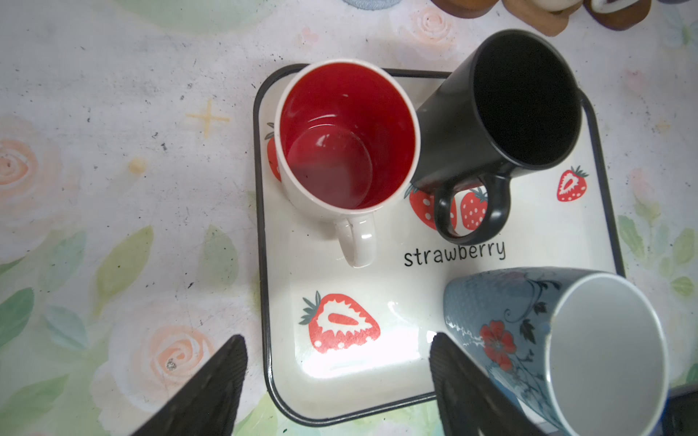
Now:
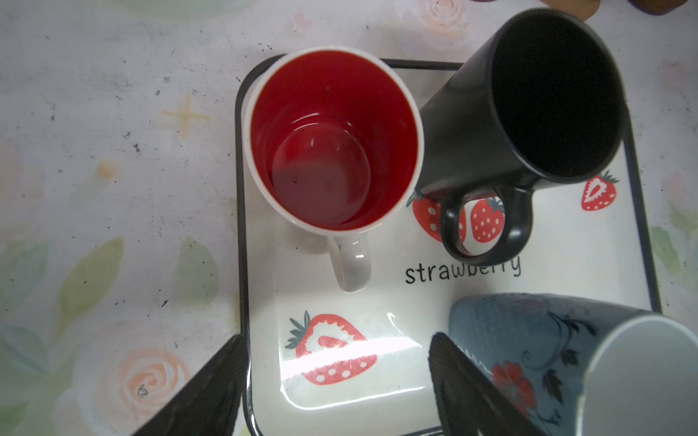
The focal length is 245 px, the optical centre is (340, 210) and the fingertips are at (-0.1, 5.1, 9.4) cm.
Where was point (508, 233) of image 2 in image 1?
[490, 214]
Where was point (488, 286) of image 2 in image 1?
[477, 267]
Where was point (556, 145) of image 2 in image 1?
[530, 141]
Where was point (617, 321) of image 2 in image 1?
[576, 277]
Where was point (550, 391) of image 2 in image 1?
[525, 336]
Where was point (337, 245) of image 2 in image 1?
[349, 224]
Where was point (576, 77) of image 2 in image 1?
[543, 85]
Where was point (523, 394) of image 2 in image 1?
[505, 345]
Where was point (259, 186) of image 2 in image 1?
[287, 170]
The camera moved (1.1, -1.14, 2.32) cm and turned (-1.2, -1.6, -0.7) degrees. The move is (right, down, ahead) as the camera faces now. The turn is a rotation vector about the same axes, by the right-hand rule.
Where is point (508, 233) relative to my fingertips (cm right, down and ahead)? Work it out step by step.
Same point in image 1: (490, 214)
Lens distortion: small
Without the rotation = (490, 214) rotated by (1.2, 1.6, 0.7) degrees = (500, 211)
Shift in y = 211 - 233 = -22 px
Pixels from centre = 211 - 210 = 1 px
Depth = (focal length * move down - pixels from centre * move ahead) / shift = (245 * (-1.14) - 1 * 2.32) / (-22) = (-279.3 - 2.32) / (-22) = -281.62 / (-22) = 12.8 cm
Right of the camera = (x - centre x) * depth / focal length = (508 - 340) * 12.8 / 245 = 8.8 cm
Down from the camera = (y - centre y) * depth / focal length = (233 - 210) * 12.8 / 245 = 1.2 cm
From the fingertips = (right, down, depth) - fingertips = (8.8, 1.2, 12.8) - (-0.1, 5.1, 9.4) = (8.9, -3.9, 3.4) cm
Between the fingers? no
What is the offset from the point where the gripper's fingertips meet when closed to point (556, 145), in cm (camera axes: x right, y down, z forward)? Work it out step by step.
Same point in image 1: (530, 141)
Lens distortion: small
Without the rotation = (530, 141) rotated by (1.2, 1.6, 0.7) degrees = (543, 136)
Shift in x = 543 - 556 = -13 px
Pixels from centre = 543 - 340 = 203 px
Depth = (focal length * move right - pixels from centre * move ahead) / shift = (245 * 1.1 - 203 * 2.32) / (-13) = (269.5 - 470.96) / (-13) = -201.46 / (-13) = 15.5 cm
Right of the camera: about 13.7 cm
Down from the camera: about -3.8 cm
From the fingertips = (right, down, depth) - fingertips = (13.7, -3.8, 15.5) - (-0.1, 5.1, 9.4) = (13.8, -8.9, 6.1) cm
Between the fingers? no
